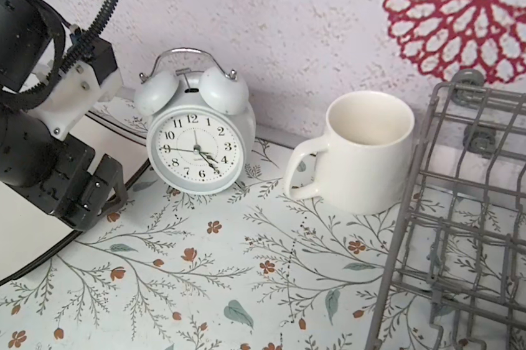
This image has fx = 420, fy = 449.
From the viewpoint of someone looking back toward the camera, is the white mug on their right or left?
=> Left.
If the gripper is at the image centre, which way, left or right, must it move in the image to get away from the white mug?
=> Left.
